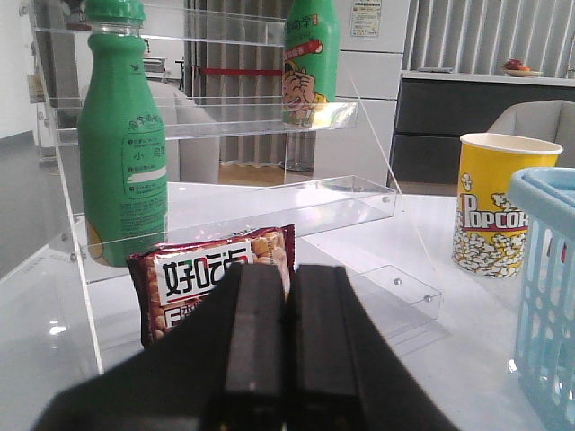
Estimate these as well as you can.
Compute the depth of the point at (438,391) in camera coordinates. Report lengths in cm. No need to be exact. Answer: About 38 cm.
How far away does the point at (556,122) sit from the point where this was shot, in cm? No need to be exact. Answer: About 164 cm.
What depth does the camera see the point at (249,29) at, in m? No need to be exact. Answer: About 0.53 m.
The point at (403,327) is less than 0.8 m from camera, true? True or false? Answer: True.
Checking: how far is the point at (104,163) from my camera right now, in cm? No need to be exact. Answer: About 33 cm.
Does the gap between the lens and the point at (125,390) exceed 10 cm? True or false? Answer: False.
